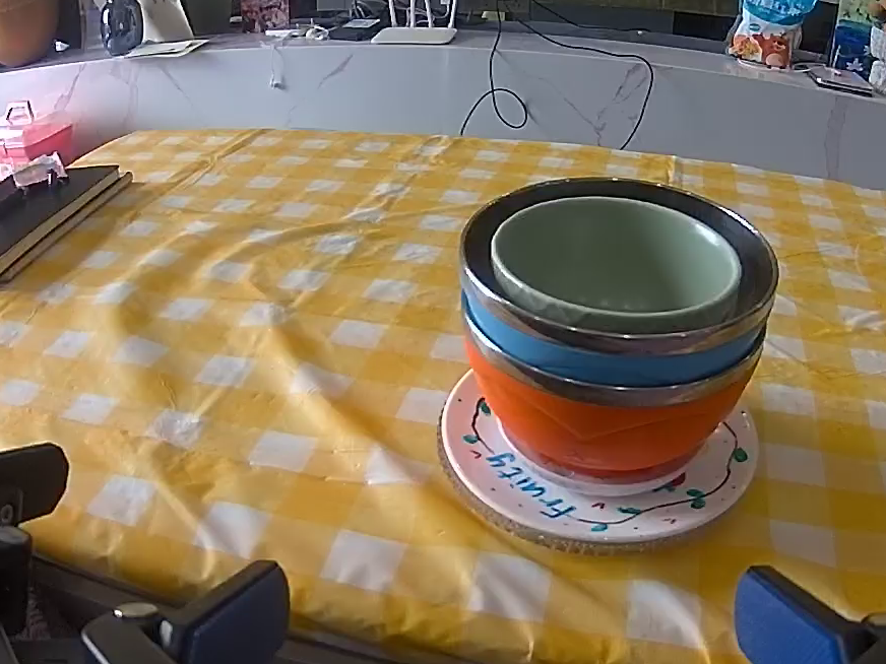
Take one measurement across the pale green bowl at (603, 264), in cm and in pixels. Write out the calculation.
True span ≈ 9.9 cm
Opposite edges: (491, 251), (740, 276)
Apparent span = √((740 - 491)² + (276 - 251)²) = 250 px
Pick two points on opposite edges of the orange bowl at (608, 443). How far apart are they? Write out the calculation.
True span ≈ 9.5 cm
Opposite edges: (486, 400), (728, 415)
Apparent span = √((728 - 486)² + (415 - 400)²) = 242 px
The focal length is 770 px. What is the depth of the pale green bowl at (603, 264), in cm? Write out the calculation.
Depth = focal length × true span / apparent span = 770 × 9.9 / 250 = 30.5 cm
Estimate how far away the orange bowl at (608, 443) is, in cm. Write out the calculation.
Depth = focal length × true span / apparent span = 770 × 9.5 / 242 = 30.2 cm
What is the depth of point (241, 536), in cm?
31.2
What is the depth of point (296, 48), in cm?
168.5
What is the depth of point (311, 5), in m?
1.868
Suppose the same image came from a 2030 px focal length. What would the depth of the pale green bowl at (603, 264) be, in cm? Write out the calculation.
Depth = focal length × true span / apparent span = 2030 × 9.9 / 250 = 80.4 cm
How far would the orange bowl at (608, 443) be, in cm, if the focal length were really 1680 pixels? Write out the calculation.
Depth = focal length × true span / apparent span = 1680 × 9.5 / 242 = 66.0 cm
